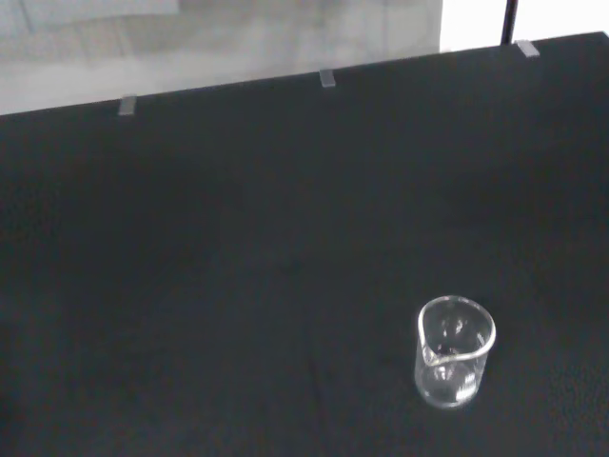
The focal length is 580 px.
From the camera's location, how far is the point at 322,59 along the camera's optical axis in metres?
1.167

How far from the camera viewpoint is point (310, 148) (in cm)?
69.7

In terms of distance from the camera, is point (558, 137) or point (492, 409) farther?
point (558, 137)

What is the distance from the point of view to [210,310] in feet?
1.765

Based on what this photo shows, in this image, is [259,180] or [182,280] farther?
[259,180]

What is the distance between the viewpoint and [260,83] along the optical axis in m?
0.803

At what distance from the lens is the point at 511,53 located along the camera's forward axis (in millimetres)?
809

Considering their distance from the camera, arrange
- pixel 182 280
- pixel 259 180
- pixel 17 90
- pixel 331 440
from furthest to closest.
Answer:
pixel 17 90
pixel 259 180
pixel 182 280
pixel 331 440

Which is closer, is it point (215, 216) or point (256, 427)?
point (256, 427)

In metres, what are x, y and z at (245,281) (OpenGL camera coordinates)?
(-0.060, -0.050, -0.560)

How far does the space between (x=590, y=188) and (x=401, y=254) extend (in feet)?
0.723

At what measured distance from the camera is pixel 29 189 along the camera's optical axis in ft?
2.226

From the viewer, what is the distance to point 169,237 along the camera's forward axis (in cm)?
60.9

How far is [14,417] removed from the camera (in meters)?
0.477

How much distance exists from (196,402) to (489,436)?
230 millimetres

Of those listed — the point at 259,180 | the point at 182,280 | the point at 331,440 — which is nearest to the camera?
the point at 331,440

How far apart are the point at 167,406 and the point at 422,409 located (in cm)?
20.4

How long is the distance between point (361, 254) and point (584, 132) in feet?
1.046

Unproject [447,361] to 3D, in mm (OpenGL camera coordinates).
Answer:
(97, -92, -405)

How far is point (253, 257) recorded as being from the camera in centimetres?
58.0

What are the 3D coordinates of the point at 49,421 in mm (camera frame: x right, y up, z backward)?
(-208, -155, -473)

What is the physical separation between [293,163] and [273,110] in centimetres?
11.2

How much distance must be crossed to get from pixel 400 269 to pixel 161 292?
0.230 meters
